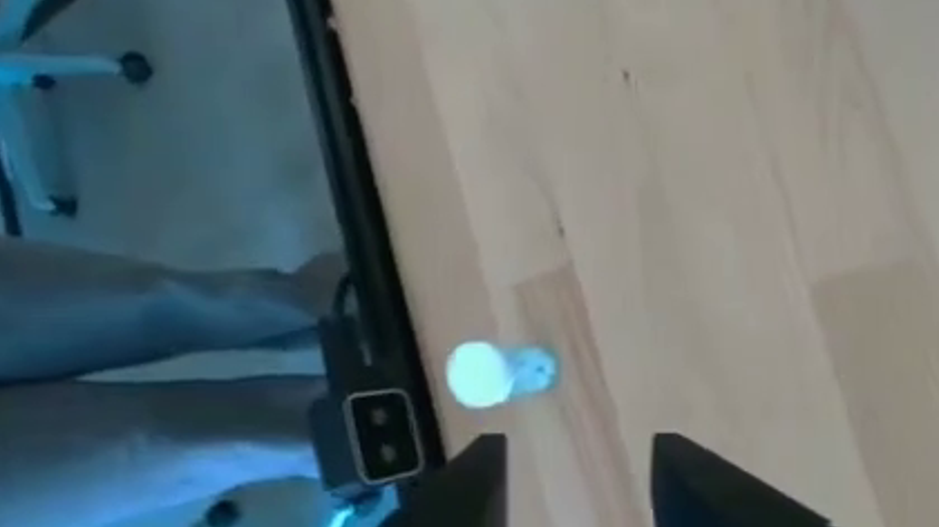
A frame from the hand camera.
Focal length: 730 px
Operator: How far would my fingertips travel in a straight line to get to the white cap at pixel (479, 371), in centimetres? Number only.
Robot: 18.5
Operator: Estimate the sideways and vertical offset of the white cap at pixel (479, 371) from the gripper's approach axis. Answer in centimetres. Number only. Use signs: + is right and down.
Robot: -2.8, 6.0
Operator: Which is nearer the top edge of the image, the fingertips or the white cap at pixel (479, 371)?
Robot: the white cap at pixel (479, 371)
